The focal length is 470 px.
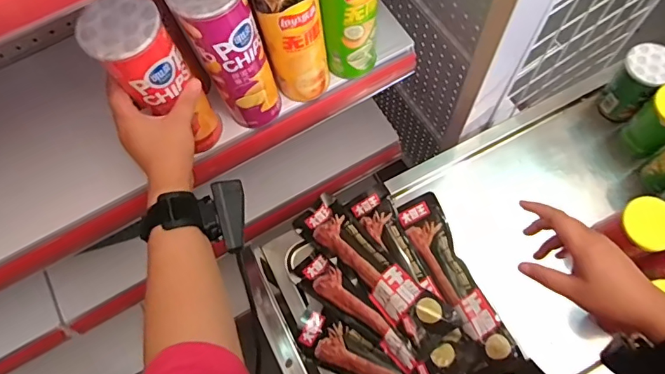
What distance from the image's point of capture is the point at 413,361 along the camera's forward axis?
62.0 centimetres

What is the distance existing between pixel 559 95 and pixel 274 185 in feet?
1.72

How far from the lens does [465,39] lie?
2.352 feet

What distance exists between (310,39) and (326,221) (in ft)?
0.95

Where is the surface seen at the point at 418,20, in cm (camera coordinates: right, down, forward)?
(14.8, -28.6, 80.6)

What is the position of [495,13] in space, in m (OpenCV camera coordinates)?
(0.177, -0.189, 0.508)

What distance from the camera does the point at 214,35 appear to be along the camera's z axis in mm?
446

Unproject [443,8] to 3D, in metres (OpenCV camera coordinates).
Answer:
(0.171, -0.275, 0.721)

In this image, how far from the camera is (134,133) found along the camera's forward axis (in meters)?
0.45

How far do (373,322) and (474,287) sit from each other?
15.4 centimetres

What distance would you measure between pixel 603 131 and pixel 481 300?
14.25 inches

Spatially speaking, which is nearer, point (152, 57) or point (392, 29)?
point (152, 57)

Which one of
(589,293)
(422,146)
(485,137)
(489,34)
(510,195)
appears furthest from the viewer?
(422,146)

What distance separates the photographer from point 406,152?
1276 millimetres

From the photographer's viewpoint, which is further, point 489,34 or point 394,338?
point 394,338

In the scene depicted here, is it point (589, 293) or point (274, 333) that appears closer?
point (589, 293)

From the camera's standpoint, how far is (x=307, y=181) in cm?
86.5

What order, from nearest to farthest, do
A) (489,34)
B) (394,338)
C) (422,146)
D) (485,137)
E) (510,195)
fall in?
(489,34)
(394,338)
(485,137)
(510,195)
(422,146)

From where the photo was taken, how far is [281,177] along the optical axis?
830 mm

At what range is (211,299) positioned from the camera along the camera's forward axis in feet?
1.35

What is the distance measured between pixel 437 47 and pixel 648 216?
40.9cm

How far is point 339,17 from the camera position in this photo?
520mm

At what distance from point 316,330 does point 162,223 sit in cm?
32.7
